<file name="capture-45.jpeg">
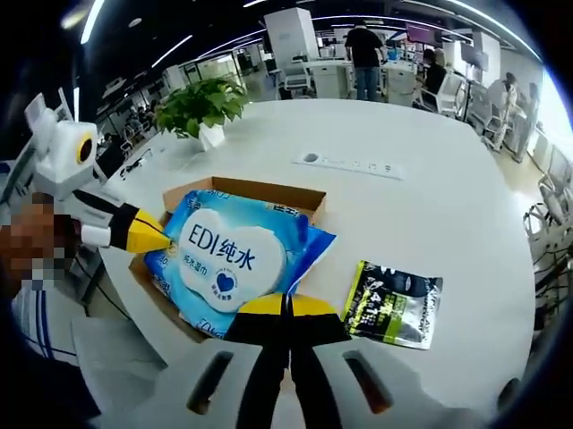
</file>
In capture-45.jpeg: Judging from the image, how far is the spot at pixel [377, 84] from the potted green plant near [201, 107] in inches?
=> 101.8 in
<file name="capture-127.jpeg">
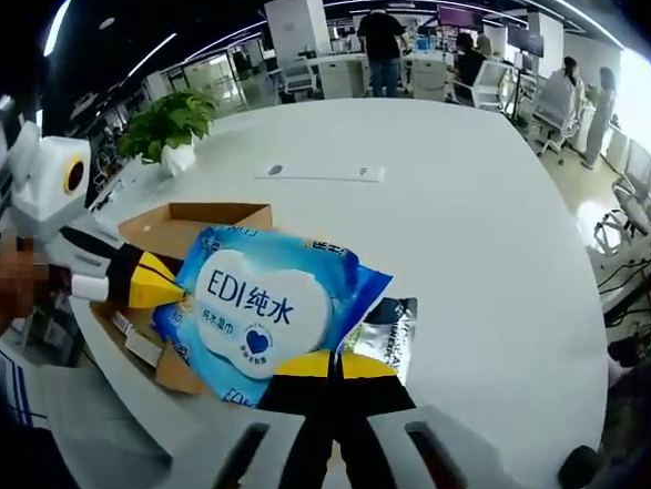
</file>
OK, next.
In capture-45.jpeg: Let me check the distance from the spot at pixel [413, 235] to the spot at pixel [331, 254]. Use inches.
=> 6.3 in
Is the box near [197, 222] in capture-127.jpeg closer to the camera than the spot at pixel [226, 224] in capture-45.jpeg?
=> no
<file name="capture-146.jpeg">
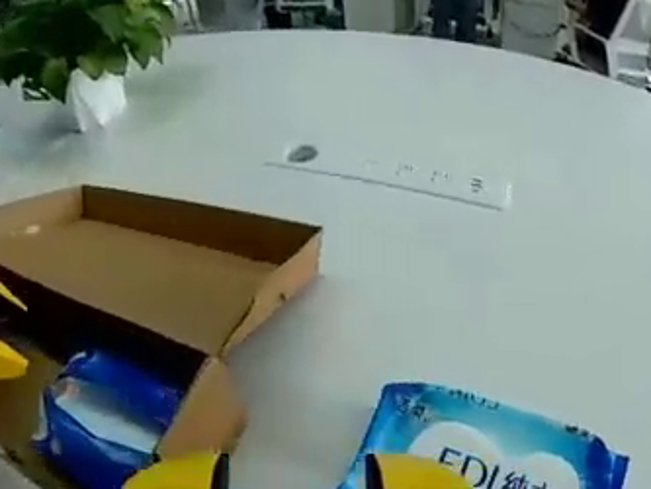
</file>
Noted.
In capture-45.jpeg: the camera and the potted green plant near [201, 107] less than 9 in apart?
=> no
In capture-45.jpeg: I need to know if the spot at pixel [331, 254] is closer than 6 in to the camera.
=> no
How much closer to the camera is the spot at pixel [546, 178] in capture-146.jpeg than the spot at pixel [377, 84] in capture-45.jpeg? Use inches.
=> 61.2 in
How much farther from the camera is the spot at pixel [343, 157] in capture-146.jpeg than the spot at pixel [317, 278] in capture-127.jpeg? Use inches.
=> 14.3 in
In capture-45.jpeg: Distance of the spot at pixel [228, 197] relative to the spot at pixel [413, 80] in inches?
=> 119.8 in
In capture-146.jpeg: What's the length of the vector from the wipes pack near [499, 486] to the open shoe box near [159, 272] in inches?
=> 11.1 in
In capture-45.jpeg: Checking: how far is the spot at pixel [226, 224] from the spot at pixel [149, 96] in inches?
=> 290.9 in
